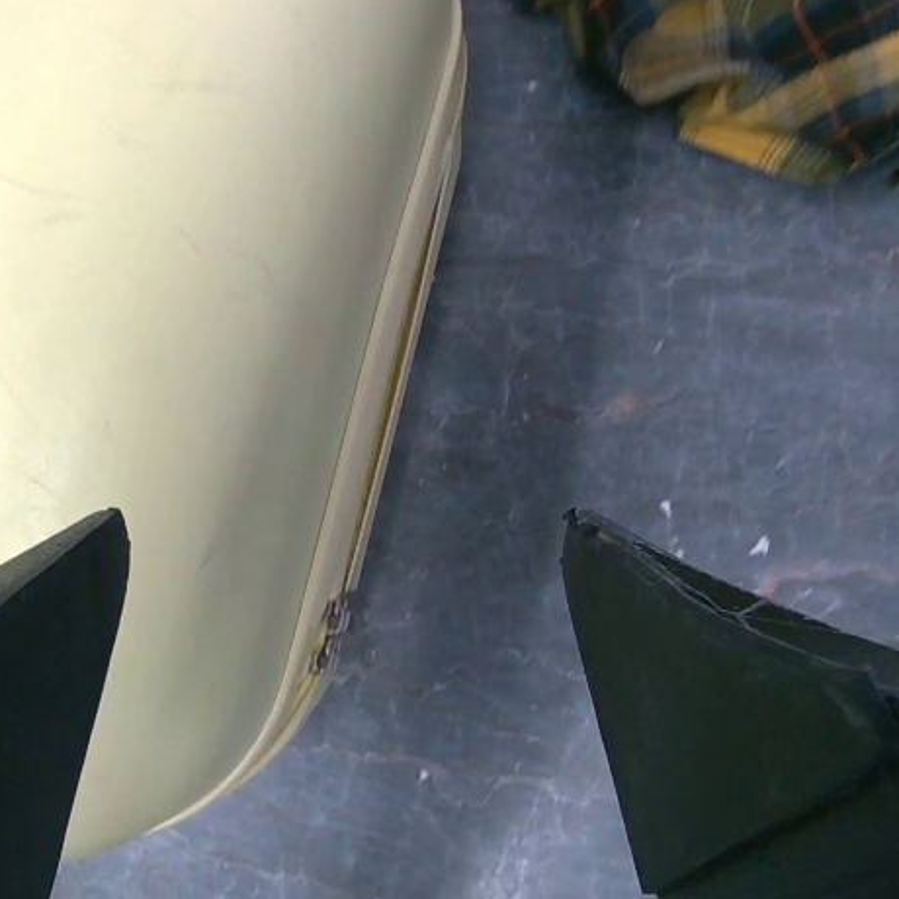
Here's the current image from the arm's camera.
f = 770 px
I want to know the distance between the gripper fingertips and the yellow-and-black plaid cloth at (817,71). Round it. About 14 inches.
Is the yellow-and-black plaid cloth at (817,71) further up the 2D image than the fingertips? Yes.
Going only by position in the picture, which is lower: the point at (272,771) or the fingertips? The point at (272,771).
